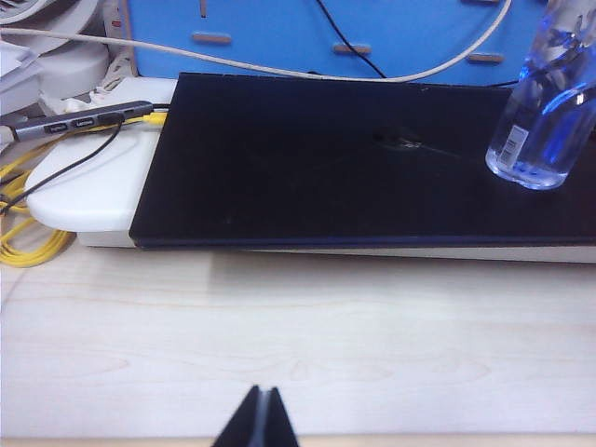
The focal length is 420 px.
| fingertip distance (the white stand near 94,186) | 0.25m |
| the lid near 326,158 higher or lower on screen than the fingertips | higher |
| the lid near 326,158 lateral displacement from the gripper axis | right 0.02m |
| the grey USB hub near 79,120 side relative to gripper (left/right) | left |
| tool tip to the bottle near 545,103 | 0.26m |
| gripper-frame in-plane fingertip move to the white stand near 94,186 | left 0.14m, down 0.04m |
